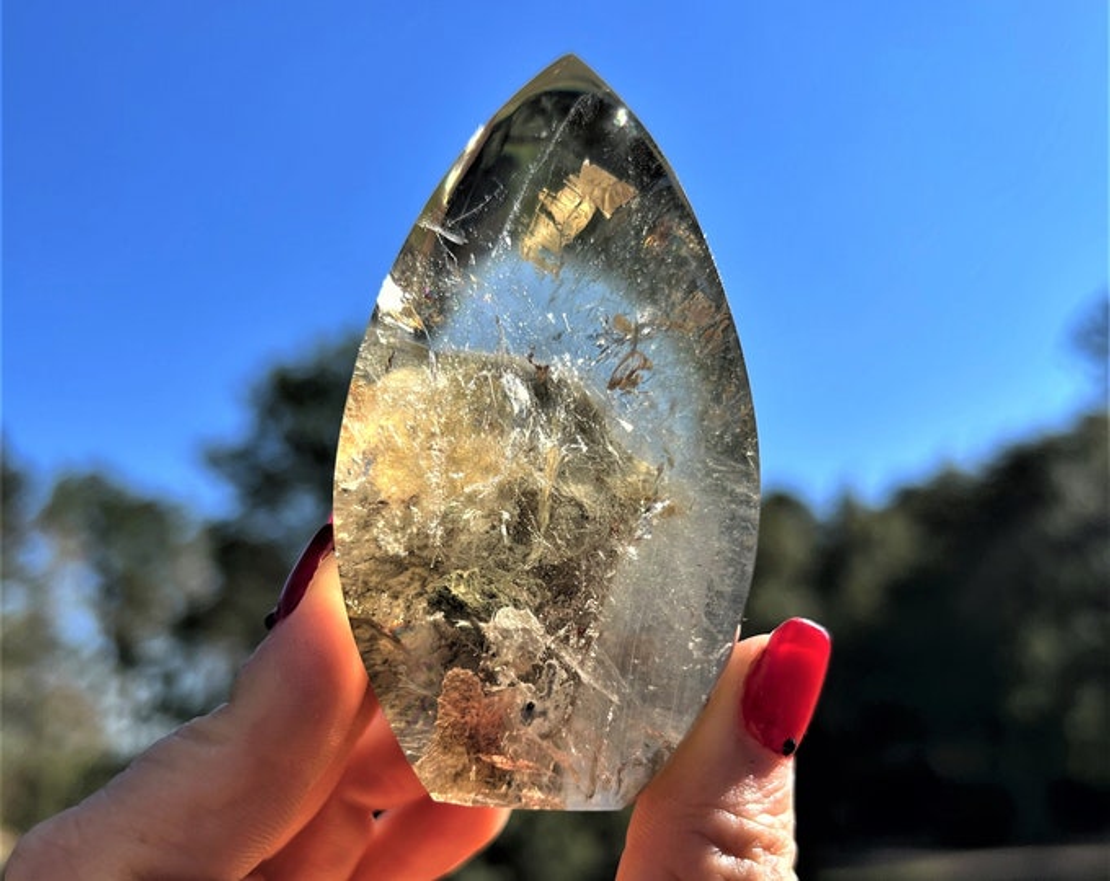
the quartz crystal near x=550, y=462 observed depth: 16.8 cm
camera-to-spot at x=694, y=638 distance: 16.8 cm
Distance (the quartz crystal near x=550, y=462, the spot at x=694, y=638): 2.8 cm
